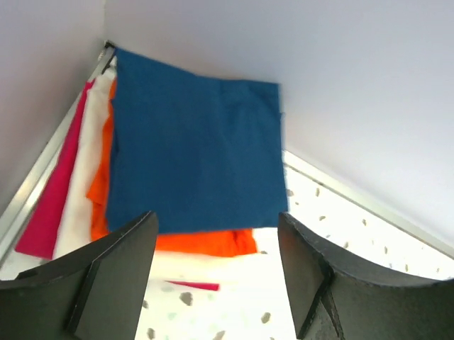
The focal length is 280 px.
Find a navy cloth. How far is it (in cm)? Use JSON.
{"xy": [196, 159], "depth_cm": 31.6}
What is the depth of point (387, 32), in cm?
25.1
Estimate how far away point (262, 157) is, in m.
0.358
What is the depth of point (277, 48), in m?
0.303
